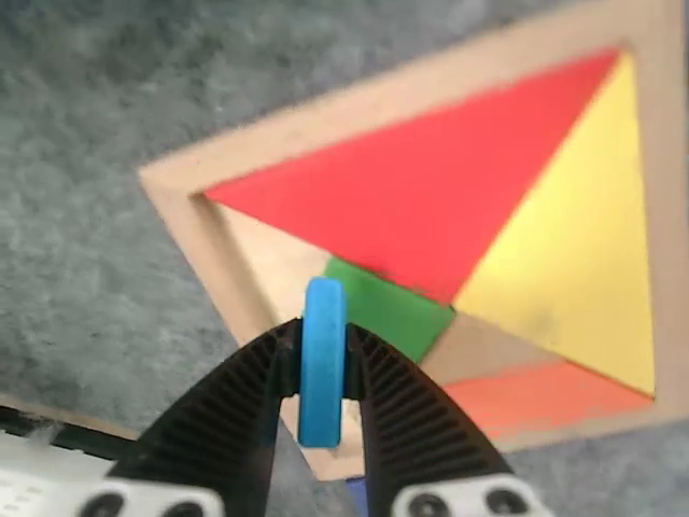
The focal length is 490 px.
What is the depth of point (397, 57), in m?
0.113
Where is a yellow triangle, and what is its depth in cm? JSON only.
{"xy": [561, 279], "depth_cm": 13.3}
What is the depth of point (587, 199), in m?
0.123
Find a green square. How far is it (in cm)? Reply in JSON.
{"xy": [405, 318], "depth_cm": 14.3}
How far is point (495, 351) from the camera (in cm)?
14.8
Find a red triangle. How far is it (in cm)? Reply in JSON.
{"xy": [410, 199], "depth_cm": 12.6}
